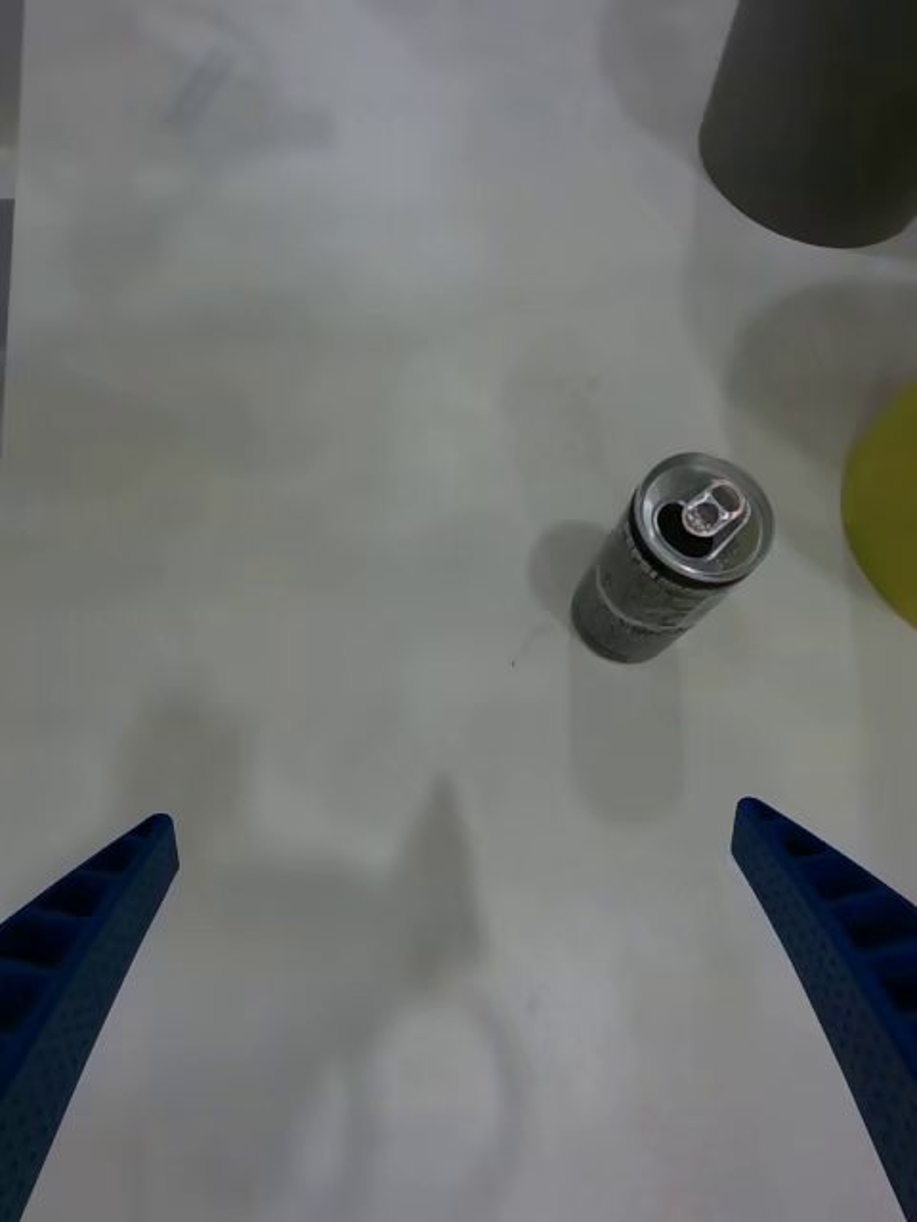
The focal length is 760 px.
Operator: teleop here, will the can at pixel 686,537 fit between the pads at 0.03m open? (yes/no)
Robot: no
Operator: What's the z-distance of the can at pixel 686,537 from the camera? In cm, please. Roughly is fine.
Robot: 27cm
